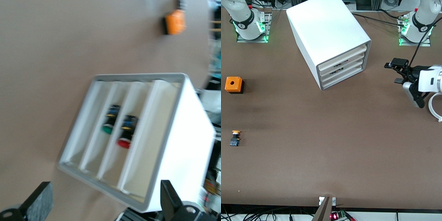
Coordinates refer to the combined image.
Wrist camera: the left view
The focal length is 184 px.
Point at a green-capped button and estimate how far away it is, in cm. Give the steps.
Pixel: (109, 122)
Edge pixels: (105, 132), (115, 104)
Size in pixels = √((115 - 105)² + (132 - 104)²) = 30 px
Physical size ≈ 8.1 cm
Distance = focal length × physical size / size in pixels = 184 × 8.1 / 30 = 49.7 cm
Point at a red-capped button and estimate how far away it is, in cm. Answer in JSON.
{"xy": [126, 134], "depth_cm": 44.0}
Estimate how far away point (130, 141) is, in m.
0.431
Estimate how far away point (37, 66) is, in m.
0.428
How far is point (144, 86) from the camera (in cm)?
46.2
